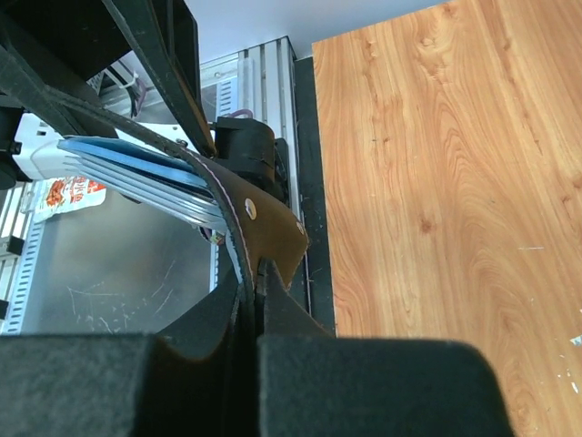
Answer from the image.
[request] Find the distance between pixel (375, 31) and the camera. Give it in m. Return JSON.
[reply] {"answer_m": 0.600}
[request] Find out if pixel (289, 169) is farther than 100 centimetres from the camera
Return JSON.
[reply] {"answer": false}
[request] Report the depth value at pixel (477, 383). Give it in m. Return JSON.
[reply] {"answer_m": 0.032}
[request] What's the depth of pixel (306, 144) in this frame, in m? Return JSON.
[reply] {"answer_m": 0.578}
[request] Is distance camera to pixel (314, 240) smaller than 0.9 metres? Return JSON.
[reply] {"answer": true}
